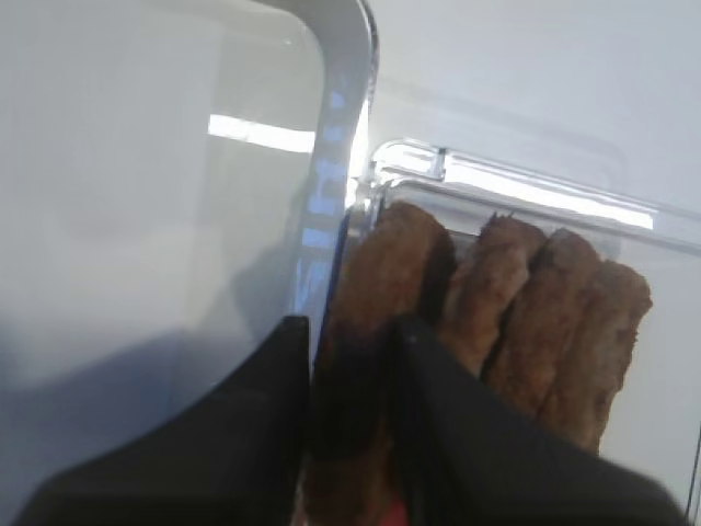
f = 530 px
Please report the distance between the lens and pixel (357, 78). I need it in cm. Looks like 17.4 cm.
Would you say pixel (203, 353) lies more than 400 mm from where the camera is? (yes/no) no
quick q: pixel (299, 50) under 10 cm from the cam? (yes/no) no
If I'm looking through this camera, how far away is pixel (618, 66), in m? 0.223 m, roughly.
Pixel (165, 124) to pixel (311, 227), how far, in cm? That's roughly 5.7 cm.
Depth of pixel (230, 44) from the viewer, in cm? 17.5 cm or so.
